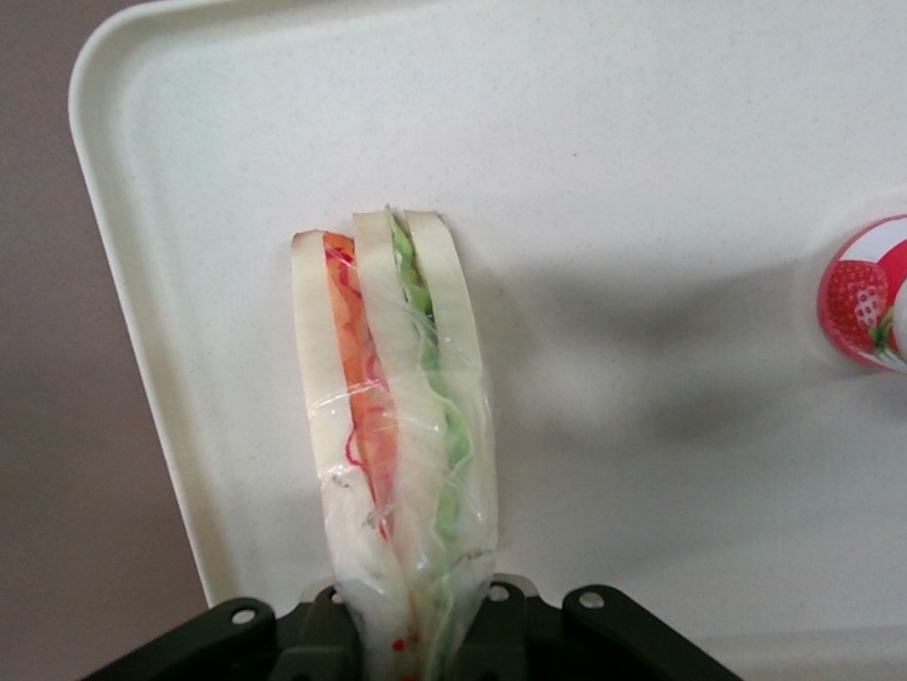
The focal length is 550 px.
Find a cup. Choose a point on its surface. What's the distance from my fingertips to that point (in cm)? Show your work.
Where the fingertips would meet: at (417, 525), depth ≈ 16.3 cm
Cup: at (868, 291), depth ≈ 15.8 cm
Ahead = object depth - fingertip depth = 15.8 - 16.3 = -0.5 cm
Right of the fingertips ≈ 13.1 cm
Down from the fingertips ≈ -6.9 cm
Total distance = √(ahead² + right² + down²) = √((-0.5)² + 13.1² + (-6.9)²) = 14.8 cm
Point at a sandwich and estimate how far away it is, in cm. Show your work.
Position in the image: (397, 427)
Opposite edges: (315, 458), (493, 431)
Size in pixels = √((493 - 315)² + (458 - 431)²) = 180 px
Physical size ≈ 4.2 cm
Depth = focal length · physical size / size in pixels = 550 · 4.2 / 180 = 12.8 cm
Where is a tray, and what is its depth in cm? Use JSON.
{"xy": [638, 186], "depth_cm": 17.5}
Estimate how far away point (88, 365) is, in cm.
20.6
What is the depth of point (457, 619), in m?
0.107
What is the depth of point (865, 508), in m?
0.197
